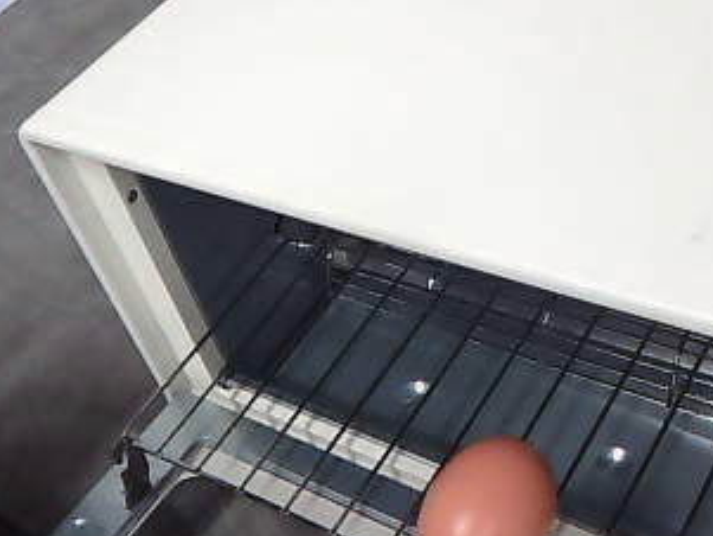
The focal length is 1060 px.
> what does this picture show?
a white toaster oven sits open with its wire rack pulled out and a brown egg at the front.
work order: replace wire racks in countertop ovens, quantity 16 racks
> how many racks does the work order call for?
16 racks
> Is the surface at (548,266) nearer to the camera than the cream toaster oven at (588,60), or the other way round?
the surface at (548,266)
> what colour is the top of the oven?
it's white, maybe slightly creamy.
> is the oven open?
yes, it's open
